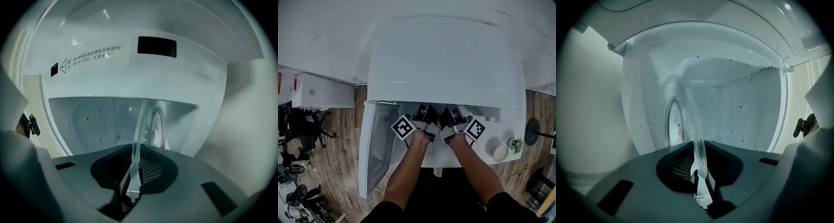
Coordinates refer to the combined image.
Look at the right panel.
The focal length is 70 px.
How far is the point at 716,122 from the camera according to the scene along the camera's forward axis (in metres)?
0.284

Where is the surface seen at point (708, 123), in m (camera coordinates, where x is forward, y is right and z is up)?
(0.283, 0.056, -0.059)

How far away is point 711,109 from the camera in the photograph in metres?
0.276

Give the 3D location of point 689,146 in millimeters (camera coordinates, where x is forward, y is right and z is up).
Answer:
(85, -9, -51)

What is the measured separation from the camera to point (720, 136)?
288 millimetres

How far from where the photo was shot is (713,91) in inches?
10.48

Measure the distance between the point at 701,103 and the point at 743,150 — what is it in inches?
8.98

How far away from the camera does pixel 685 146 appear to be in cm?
8.2

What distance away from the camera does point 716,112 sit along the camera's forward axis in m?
0.278

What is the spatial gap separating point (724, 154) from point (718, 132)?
25.4cm

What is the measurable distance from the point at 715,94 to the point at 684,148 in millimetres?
245

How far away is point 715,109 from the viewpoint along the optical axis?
0.908ft

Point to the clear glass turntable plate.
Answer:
(693, 126)

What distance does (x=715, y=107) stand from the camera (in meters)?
0.276
